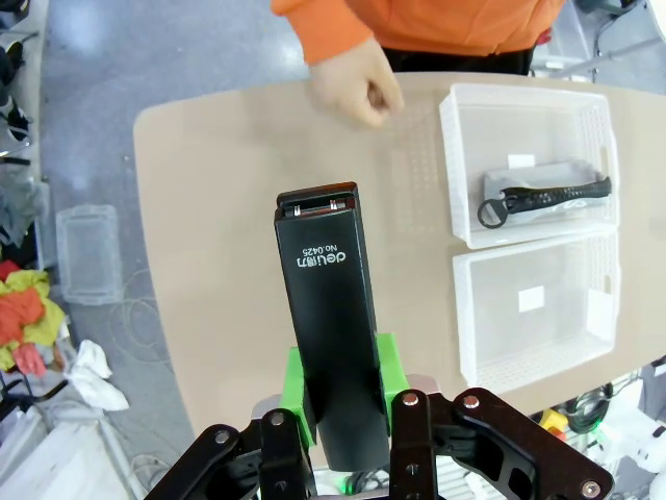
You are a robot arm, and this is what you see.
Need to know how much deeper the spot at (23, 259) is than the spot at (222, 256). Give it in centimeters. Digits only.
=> 70.9
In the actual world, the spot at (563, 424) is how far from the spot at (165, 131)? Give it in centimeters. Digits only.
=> 97.0
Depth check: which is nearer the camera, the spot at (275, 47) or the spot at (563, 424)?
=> spot at (563, 424)
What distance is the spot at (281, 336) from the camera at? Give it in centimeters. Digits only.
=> 52.8
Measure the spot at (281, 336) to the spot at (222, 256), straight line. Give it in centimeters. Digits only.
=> 14.1
